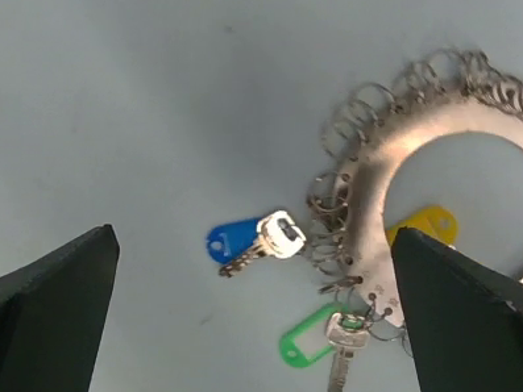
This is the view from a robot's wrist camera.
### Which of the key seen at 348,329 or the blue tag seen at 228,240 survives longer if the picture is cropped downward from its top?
The key

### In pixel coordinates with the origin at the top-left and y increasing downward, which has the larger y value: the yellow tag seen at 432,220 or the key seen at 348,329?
The key

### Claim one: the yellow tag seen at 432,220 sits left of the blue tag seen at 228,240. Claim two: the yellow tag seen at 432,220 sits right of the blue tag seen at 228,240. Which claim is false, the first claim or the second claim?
The first claim

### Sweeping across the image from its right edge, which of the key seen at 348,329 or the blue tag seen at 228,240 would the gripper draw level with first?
The key

